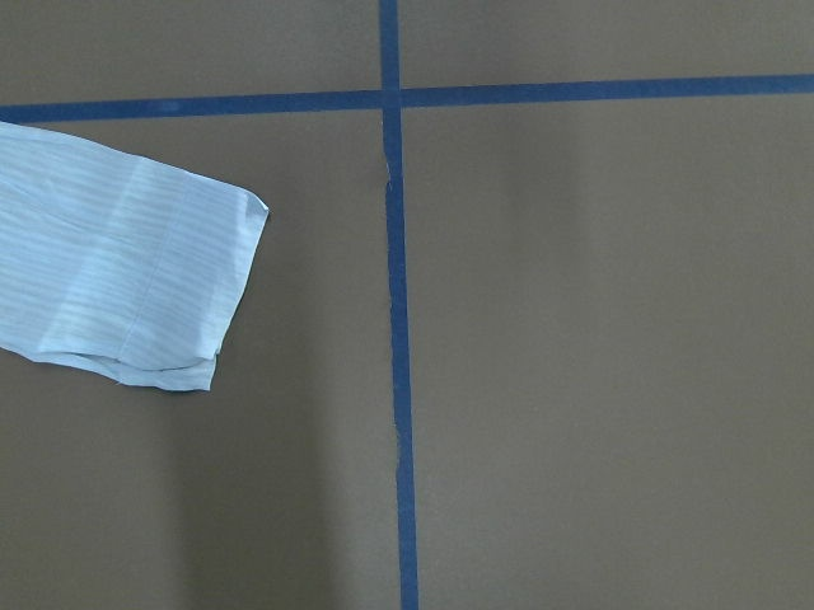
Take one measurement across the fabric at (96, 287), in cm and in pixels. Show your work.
True span ≈ 12.2 cm
Opposite edges: (73, 366), (137, 157)
Span in the image = √((137 − 73)² + (366 − 157)²) = 219 px
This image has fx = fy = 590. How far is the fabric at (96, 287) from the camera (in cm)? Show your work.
Depth = focal length × true span ÷ span in the image = 590 × 12.2 ÷ 219 = 32.9 cm
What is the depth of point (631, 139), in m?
0.33
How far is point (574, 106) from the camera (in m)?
0.32
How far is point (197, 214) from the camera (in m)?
0.32
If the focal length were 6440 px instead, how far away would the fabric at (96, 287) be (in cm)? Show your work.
Depth = focal length × true span ÷ span in the image = 6440 × 12.2 ÷ 219 = 358.8 cm
